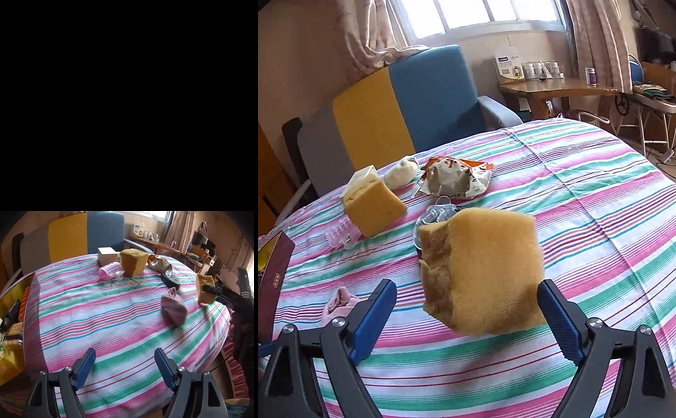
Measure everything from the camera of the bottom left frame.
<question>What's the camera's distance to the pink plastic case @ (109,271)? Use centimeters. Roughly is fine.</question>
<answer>22</answer>
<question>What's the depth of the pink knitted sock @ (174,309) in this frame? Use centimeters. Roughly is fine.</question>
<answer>16</answer>
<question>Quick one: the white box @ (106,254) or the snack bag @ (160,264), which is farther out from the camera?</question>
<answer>snack bag</answer>
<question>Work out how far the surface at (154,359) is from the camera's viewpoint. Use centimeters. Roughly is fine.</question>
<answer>13</answer>
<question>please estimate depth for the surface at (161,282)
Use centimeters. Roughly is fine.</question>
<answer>26</answer>
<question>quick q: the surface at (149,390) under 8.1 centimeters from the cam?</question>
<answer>nope</answer>
